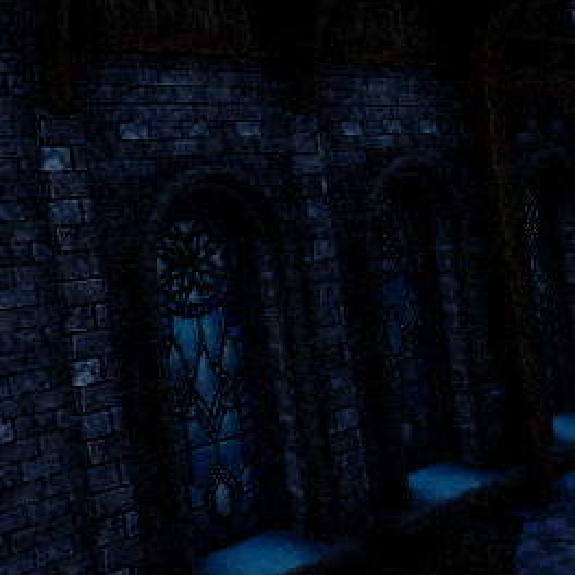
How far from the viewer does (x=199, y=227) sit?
7560mm

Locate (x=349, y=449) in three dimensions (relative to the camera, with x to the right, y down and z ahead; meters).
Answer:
(0.64, 1.84, 8.19)

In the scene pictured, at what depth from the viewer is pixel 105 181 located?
6.39 metres

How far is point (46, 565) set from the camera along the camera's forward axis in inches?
228

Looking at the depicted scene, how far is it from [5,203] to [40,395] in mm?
1708

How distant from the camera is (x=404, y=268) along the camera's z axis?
31.9ft

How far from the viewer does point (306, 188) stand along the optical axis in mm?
7995

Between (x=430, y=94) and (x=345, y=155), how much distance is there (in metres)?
1.87

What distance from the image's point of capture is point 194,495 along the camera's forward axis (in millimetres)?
7311

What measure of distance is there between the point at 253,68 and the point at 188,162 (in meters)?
1.44

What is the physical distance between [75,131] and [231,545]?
4660mm

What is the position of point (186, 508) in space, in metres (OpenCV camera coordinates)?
(-0.97, 2.06, 6.44)

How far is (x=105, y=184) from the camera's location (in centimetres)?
639

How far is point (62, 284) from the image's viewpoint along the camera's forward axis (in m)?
5.97

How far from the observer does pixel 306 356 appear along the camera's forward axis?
755 centimetres

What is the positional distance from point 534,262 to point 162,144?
7042 millimetres

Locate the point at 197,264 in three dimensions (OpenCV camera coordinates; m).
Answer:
(-1.01, -0.25, 7.51)

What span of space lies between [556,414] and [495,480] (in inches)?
115
